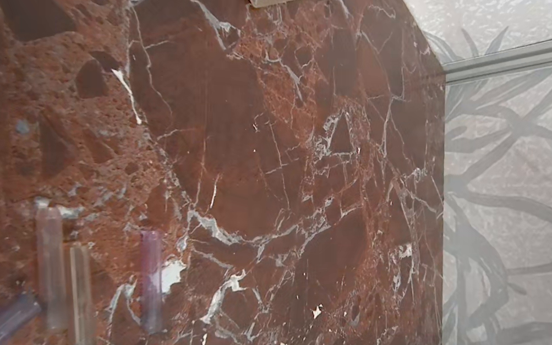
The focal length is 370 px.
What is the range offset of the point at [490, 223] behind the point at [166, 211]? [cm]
By about 45.8 cm.
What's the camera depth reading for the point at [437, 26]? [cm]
Maybe 64.7 cm.
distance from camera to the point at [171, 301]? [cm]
The depth is 20.5 cm.
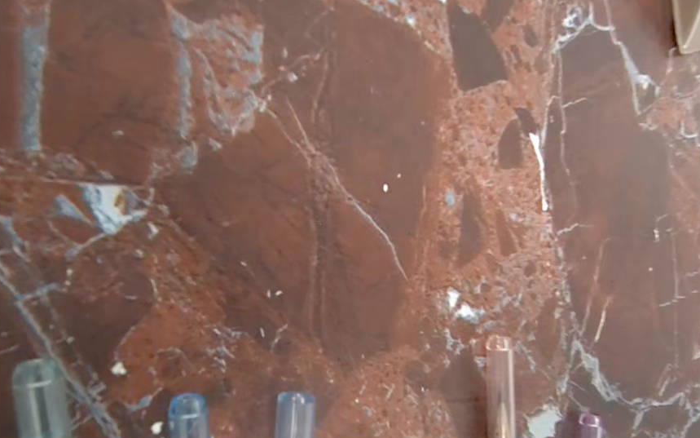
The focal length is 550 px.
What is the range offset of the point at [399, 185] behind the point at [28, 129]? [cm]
By about 5.8 cm.
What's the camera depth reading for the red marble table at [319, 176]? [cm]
Maybe 15.1 cm.
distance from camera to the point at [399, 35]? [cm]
The depth is 17.3 cm.
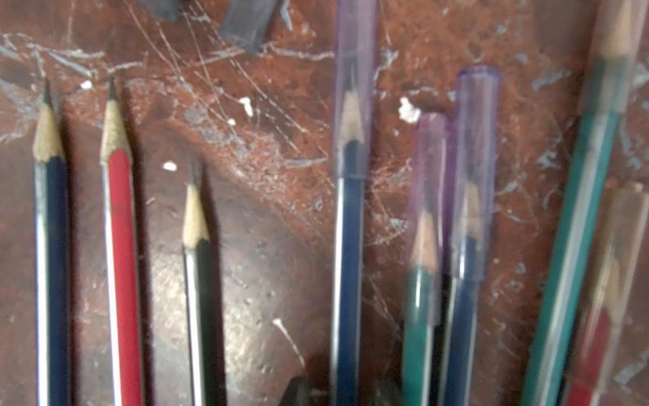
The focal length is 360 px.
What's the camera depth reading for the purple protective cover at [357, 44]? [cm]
Maybe 8.8 cm.
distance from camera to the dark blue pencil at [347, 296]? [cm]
The depth is 9.4 cm.
